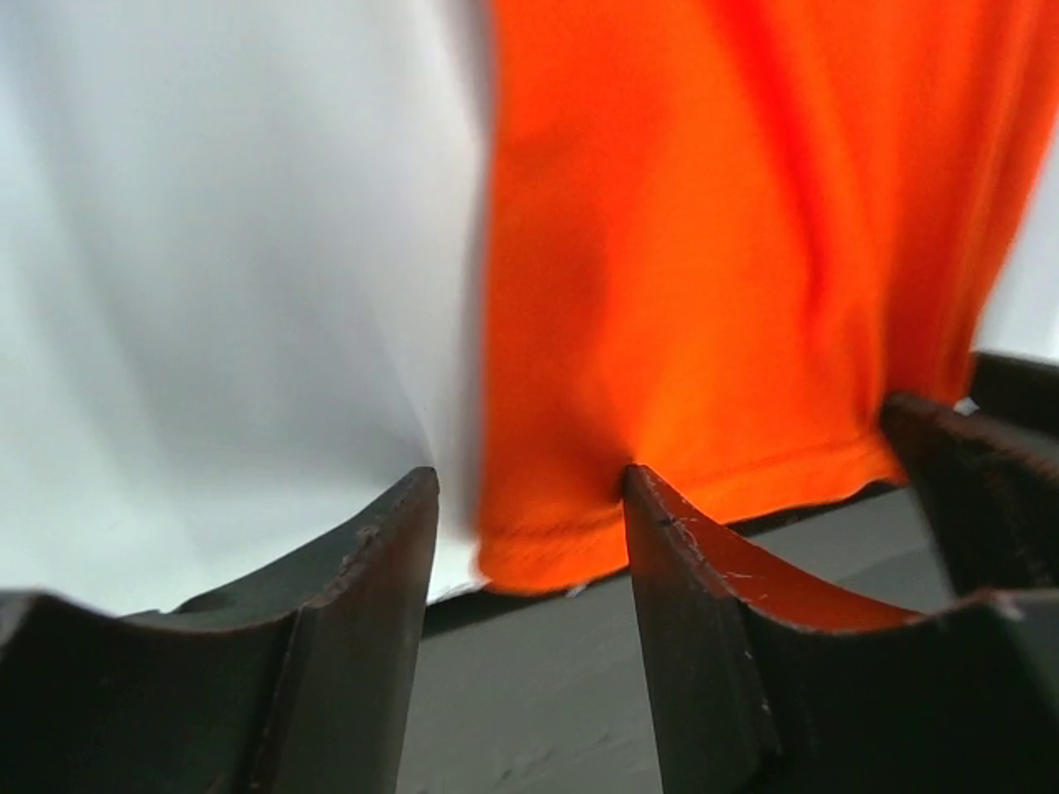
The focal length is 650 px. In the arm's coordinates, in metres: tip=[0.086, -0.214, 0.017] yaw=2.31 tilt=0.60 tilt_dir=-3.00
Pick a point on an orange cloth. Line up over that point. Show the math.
Orange cloth: at (755, 205)
Going straight down, the gripper lands at: (522, 472)
Gap right in the image ≈ 0.058 m
Gap up in the image ≈ 0.058 m
Image right, in the arm's axes = (cos(yaw), sin(yaw)) = (cos(2.31), sin(2.31)) = (-0.674, 0.739)
Image up, in the arm's axes = (-sin(yaw), cos(yaw)) = (-0.739, -0.674)
Move = gap right × image right + gap up × image up = 0.058 × (-0.674, 0.739) + 0.058 × (-0.739, -0.674) = (-0.082, 0.004) m
Goal = tip + move = (0.086, -0.214) + (-0.082, 0.004) = (0.004, -0.210) m
Length of the move = √((-0.082)² + 0.004²) = 0.082 m
Lined up before moving (within 0.02 m)? 0.082 ≥ 0.02, so no
